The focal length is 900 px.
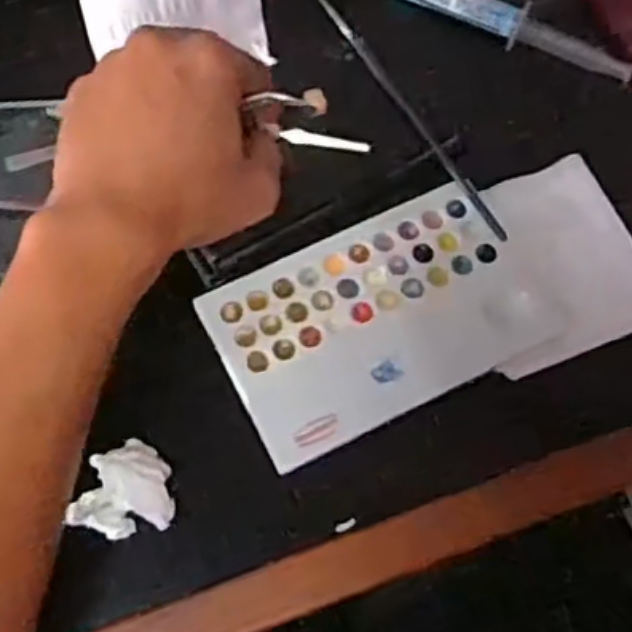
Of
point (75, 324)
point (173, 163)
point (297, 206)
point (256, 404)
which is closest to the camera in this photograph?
point (75, 324)

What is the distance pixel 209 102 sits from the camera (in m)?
0.371

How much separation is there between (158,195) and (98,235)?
0.033m

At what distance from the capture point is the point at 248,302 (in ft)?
1.395

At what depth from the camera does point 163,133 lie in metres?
0.361

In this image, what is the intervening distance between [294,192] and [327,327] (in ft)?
0.245

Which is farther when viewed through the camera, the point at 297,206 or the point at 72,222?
the point at 297,206

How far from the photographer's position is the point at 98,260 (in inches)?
13.12

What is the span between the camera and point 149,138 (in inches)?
14.14

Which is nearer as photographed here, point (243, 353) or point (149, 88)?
point (149, 88)

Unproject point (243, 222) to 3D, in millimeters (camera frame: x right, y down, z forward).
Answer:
(-31, -40, 378)

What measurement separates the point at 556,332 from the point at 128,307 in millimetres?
205

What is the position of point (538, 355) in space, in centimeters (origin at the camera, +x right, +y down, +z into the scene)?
(10.5, 1.8, 43.1)

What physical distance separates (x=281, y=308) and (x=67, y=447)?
132mm

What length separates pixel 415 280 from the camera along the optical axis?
43.4 centimetres

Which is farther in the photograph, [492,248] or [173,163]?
[492,248]

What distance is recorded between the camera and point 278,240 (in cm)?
44.5

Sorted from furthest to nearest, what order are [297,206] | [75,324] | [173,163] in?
1. [297,206]
2. [173,163]
3. [75,324]

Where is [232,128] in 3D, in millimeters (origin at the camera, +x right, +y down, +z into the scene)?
(-35, -79, 375)

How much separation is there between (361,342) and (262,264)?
0.064 meters

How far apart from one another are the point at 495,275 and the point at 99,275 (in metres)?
0.198

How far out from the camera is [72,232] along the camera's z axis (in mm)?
331

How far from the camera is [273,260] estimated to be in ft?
1.446
